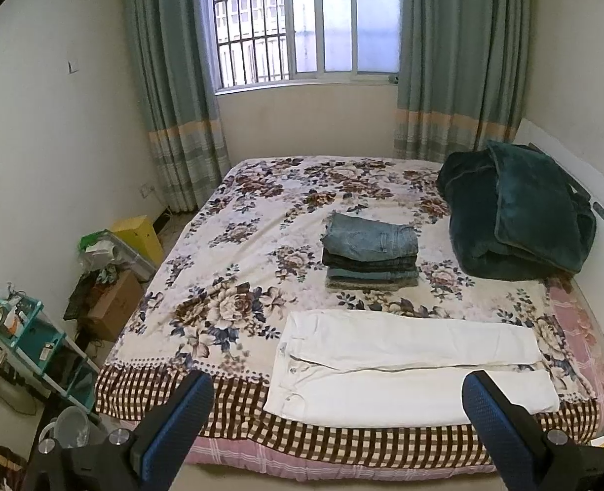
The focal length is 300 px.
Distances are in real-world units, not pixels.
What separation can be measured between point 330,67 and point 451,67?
78.7 centimetres

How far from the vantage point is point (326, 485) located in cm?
82.0

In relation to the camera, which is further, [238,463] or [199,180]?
[199,180]

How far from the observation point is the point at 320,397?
2.141ft

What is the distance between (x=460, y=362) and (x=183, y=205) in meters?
2.035

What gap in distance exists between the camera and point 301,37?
170.2 cm

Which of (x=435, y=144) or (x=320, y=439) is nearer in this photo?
(x=320, y=439)

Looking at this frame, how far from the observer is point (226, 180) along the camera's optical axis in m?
1.702

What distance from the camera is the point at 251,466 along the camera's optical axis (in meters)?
0.610

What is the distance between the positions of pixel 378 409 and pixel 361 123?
1722 mm

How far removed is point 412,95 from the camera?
1.612 metres

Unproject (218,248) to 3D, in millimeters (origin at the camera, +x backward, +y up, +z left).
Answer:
(-1182, -8, 334)

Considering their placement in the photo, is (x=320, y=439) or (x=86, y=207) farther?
(x=86, y=207)

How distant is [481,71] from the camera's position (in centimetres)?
140.2

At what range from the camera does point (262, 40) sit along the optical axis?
68.89 inches

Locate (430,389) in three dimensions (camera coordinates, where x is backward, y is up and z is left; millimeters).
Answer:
(-639, -354, -316)

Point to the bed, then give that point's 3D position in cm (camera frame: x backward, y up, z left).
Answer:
(215, 304), at (-94.3, -18.4, 28.3)

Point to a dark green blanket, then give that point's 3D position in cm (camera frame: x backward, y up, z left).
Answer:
[517,215], at (-84.8, 13.0, -73.6)

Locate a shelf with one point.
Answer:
[38,343]

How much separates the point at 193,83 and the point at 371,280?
165.8cm
